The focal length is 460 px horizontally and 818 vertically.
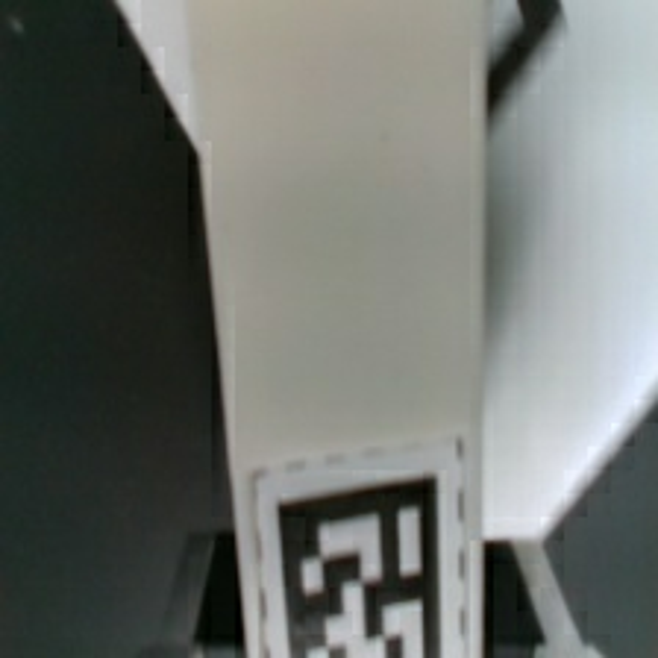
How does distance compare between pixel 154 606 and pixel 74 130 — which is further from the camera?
pixel 154 606

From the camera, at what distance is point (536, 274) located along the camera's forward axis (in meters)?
0.099

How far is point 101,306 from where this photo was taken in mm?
92

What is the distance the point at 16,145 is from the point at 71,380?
2.7 centimetres

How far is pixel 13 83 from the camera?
3.28 inches

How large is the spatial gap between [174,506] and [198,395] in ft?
0.052

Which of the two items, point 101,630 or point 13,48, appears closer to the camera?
point 13,48

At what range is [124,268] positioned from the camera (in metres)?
0.091

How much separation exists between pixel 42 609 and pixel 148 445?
0.033 metres

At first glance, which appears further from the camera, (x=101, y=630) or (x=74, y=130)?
(x=101, y=630)

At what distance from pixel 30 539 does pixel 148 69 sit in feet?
0.204

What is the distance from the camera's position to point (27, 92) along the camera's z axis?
8.4 centimetres

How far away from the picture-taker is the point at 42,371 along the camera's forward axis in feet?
0.305

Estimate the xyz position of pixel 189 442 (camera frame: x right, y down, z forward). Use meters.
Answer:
(-0.031, 0.014, 0.099)

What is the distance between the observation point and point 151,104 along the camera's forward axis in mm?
86

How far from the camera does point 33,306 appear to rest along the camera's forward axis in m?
0.091

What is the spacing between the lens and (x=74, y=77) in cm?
8.4

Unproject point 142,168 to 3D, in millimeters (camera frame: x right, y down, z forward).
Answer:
(-36, -16, 88)

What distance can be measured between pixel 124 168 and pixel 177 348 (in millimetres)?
22

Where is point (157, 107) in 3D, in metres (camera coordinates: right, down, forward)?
(-0.033, -0.023, 0.087)
